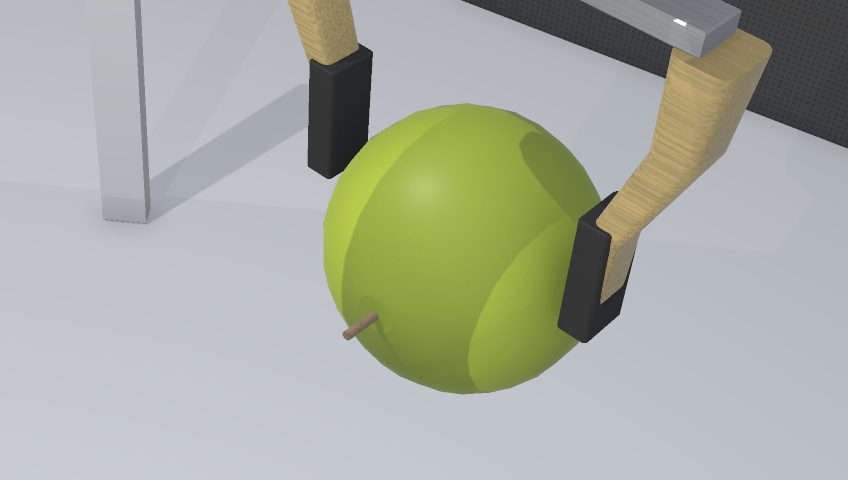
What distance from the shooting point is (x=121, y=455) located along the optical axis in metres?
1.593

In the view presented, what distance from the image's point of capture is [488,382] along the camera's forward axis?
326 mm

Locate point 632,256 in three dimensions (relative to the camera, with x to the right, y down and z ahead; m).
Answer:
(0.048, 0.004, 0.302)

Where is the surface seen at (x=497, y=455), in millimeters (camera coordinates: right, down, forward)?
(92, 271, 1650)

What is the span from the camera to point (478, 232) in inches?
12.03

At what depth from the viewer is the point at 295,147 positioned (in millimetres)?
2103

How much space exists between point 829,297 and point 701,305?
0.665 feet

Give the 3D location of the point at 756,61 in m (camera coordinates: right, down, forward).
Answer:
(0.063, -0.034, 0.250)

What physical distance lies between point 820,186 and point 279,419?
102.1 cm

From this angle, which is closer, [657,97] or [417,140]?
[417,140]

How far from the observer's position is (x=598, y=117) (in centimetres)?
225.1

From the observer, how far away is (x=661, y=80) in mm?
2361

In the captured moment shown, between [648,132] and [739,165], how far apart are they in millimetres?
162

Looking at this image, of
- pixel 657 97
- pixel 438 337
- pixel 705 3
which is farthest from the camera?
pixel 657 97

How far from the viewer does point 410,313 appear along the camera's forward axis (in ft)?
1.029

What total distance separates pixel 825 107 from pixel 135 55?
3.853 ft

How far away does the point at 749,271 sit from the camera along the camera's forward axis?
197.4 centimetres

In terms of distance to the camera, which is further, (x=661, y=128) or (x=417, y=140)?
(x=417, y=140)

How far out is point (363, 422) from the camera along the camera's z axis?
1.671 metres

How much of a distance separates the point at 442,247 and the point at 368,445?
136.3 cm

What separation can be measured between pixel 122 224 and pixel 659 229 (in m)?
0.813

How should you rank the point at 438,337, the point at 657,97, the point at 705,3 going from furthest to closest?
the point at 657,97 → the point at 438,337 → the point at 705,3

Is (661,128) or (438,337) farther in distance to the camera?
(438,337)
